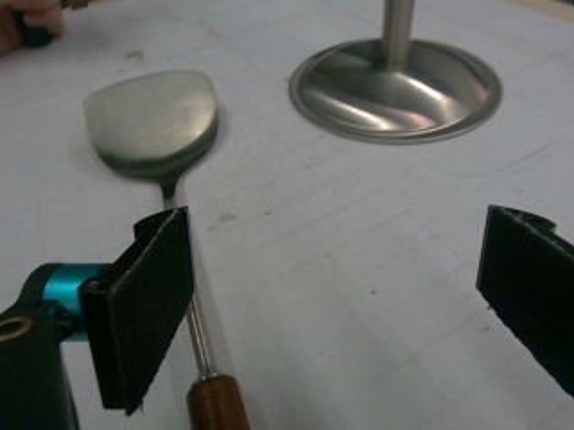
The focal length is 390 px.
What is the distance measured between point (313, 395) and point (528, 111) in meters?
0.220

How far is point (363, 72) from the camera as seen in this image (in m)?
0.274

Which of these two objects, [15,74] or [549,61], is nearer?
[549,61]

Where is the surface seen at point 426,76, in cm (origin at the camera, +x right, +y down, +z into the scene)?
(9.4, -9.4, 25.9)

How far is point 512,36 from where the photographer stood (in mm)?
317

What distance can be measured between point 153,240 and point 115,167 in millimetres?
180

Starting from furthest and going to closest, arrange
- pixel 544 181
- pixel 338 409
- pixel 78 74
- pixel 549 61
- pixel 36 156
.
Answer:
pixel 78 74
pixel 549 61
pixel 36 156
pixel 544 181
pixel 338 409

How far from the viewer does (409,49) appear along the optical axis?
0.924 feet

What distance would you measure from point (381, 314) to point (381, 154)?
0.104 m

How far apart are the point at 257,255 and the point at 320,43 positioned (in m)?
0.232

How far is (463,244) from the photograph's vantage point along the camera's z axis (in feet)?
0.583

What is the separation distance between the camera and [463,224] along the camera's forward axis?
0.610 ft

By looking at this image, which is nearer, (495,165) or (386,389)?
(386,389)

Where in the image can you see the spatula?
(158, 120)

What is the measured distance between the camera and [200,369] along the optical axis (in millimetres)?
145

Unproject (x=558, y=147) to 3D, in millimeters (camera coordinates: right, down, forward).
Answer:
(155, -38, 217)

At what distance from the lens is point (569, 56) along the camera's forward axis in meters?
0.286

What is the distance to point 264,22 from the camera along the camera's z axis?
38.4 centimetres
